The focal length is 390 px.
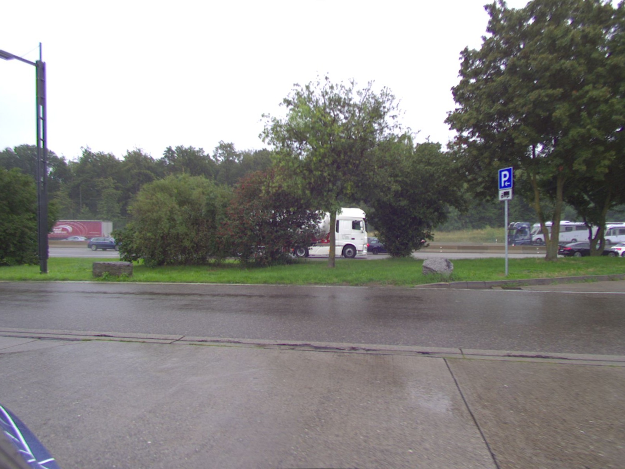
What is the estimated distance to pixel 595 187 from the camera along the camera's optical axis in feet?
56.3

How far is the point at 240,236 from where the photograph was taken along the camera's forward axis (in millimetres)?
15801

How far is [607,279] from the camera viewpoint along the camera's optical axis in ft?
36.0

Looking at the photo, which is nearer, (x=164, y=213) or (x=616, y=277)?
(x=616, y=277)

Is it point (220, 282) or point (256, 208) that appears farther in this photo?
point (256, 208)

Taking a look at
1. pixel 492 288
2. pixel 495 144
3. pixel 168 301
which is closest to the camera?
pixel 492 288

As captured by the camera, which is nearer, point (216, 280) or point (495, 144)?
point (216, 280)

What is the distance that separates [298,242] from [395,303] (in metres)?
5.40

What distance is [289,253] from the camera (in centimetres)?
1622

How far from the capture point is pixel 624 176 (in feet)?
51.0

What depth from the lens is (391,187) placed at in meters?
16.4

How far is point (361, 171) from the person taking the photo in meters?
14.0

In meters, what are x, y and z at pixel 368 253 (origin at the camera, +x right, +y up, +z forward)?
(5.48, -1.75, 37.88)

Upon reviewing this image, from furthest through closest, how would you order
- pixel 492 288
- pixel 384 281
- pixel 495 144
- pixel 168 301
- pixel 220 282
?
pixel 168 301
pixel 495 144
pixel 220 282
pixel 384 281
pixel 492 288

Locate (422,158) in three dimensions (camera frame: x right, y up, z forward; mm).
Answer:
(4886, 3284, 17163)

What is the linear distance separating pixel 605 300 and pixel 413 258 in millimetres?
9784

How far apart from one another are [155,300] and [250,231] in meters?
4.95

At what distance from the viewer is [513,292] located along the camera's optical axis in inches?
370

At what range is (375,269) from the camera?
1454cm

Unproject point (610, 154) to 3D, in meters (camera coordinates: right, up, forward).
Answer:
(9.88, 2.59, 12.65)

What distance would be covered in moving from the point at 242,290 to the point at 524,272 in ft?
27.4

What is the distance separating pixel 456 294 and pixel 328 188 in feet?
19.6

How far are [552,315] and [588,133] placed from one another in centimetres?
671
